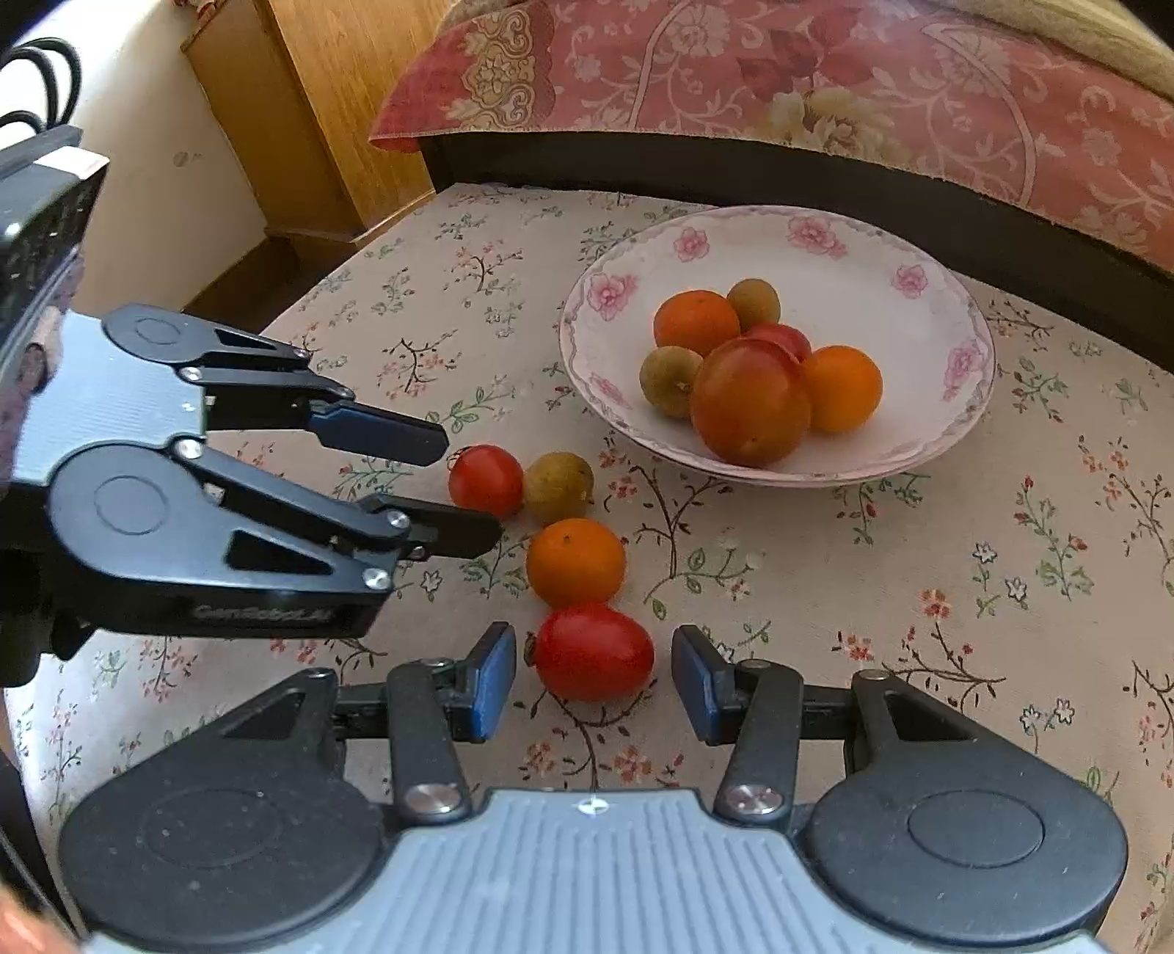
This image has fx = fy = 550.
Width-wise, the large red tomato @ 588,654 comes in at 0.034 m.
In this photo, of the large red tomato @ 588,654 and the white flower-rimmed plate, the one closer to the camera is the large red tomato.
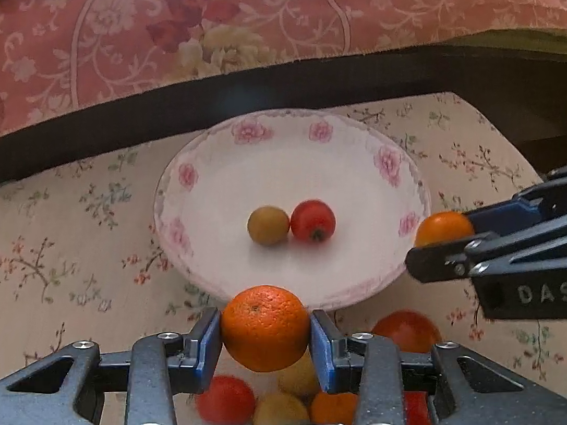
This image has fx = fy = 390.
Width-wise, the small brown round fruit @ 269,221 comes in at 0.026 m.
In this photo, of the small brown round fruit @ 269,221 and the red fruit @ 229,402, the one closer to the camera is the red fruit.
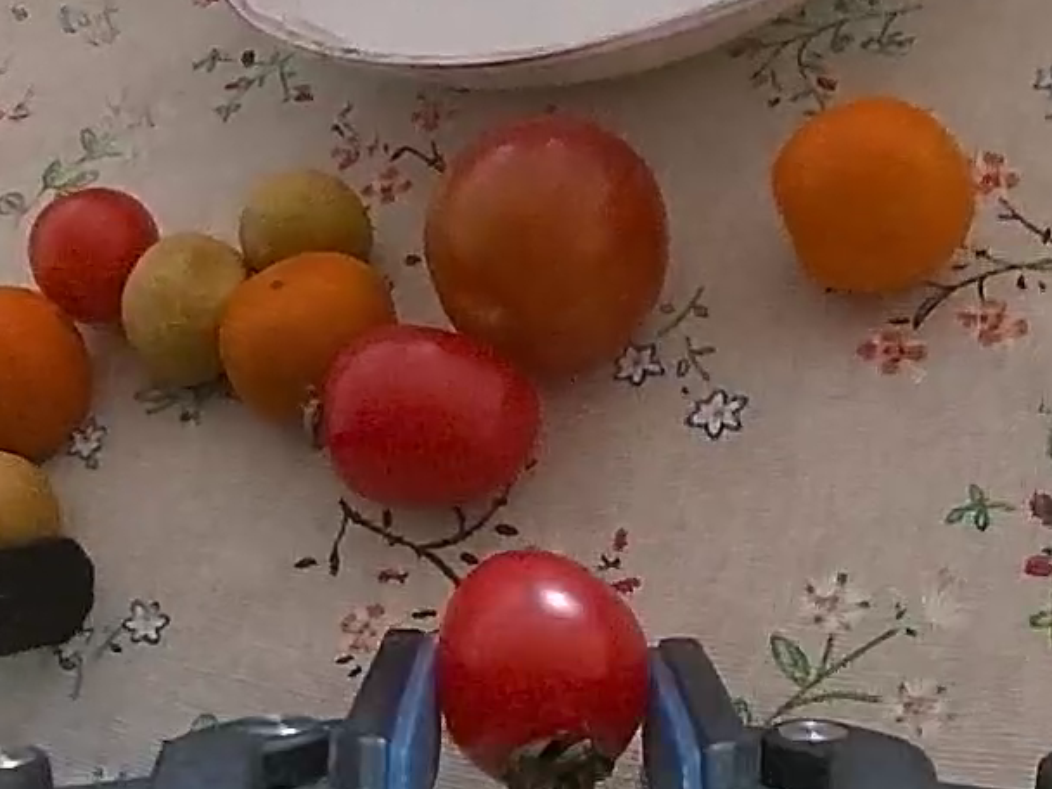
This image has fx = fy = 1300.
Width-wise, the red cherry tomato @ 431,419 comes in at 0.034 m.
